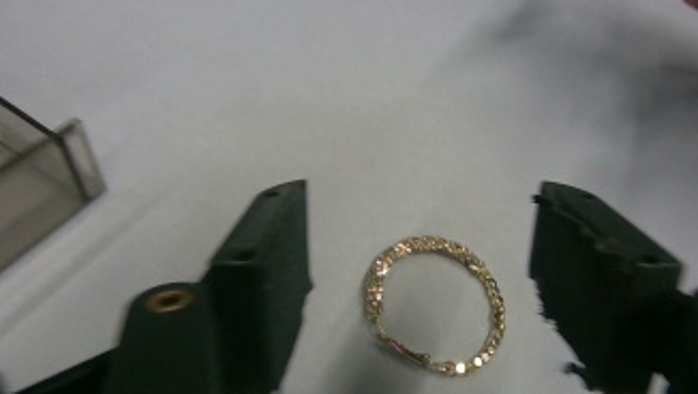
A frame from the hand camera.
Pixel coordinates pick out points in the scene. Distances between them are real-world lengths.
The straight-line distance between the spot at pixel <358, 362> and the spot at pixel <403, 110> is 0.105 metres.
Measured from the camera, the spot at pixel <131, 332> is 0.062 metres away.
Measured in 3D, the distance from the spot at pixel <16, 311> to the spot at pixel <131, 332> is 0.082 metres.
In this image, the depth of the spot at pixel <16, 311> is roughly 0.122 metres.
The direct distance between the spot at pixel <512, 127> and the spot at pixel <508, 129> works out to 0.003 metres.
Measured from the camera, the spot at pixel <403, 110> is 0.190 metres away.
